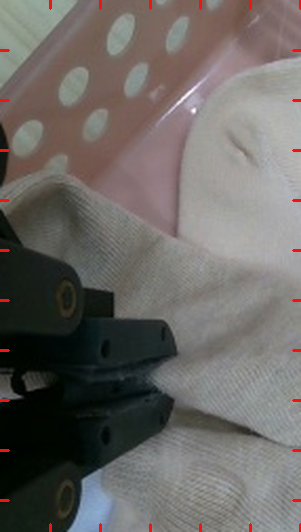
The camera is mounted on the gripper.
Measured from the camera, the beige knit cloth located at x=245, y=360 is 83 millimeters away.
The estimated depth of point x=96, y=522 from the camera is 107 millimeters.
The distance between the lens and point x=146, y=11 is 108 millimeters.
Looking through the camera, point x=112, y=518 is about 105 millimeters away.
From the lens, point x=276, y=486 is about 90 millimeters away.
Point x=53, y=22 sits 155 millimeters from the camera.
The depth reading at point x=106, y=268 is 97 millimeters.
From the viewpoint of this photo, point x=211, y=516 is 93 millimeters away.
